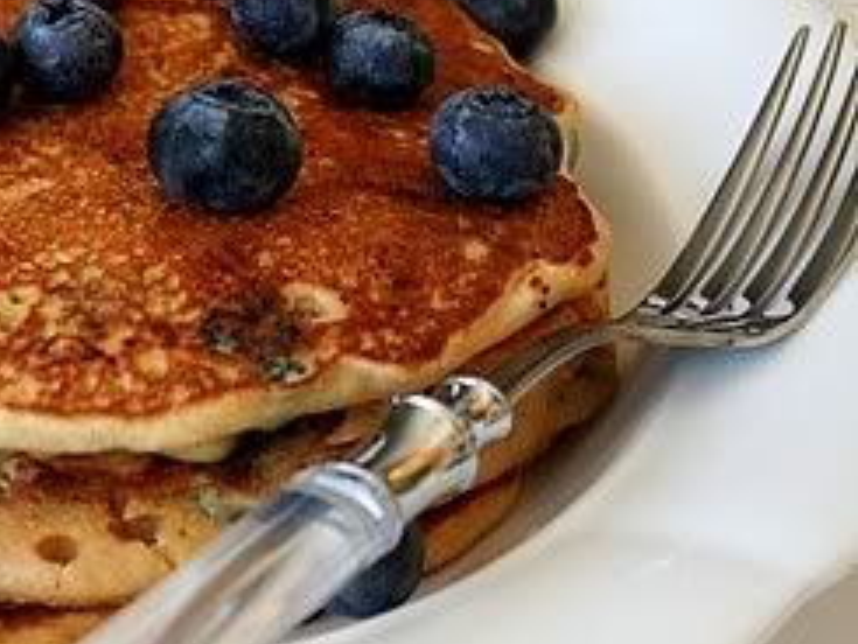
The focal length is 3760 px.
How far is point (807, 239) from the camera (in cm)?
40.2
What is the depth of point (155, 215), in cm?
39.4
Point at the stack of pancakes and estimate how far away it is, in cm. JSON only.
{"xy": [40, 302], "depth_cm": 38.5}
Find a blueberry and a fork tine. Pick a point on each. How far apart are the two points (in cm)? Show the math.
Blueberry: pixel (225, 148), depth ≈ 38.7 cm
Fork tine: pixel (733, 180), depth ≈ 41.5 cm
Offset across the image ≈ 5.8 cm
Depth offset = 41.5 - 38.7 = 2.8 cm
Straight-line distance = √(offset across the image² + depth offset²) = √(5.8² + 2.8²) = 6.4 cm
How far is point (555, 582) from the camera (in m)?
0.359
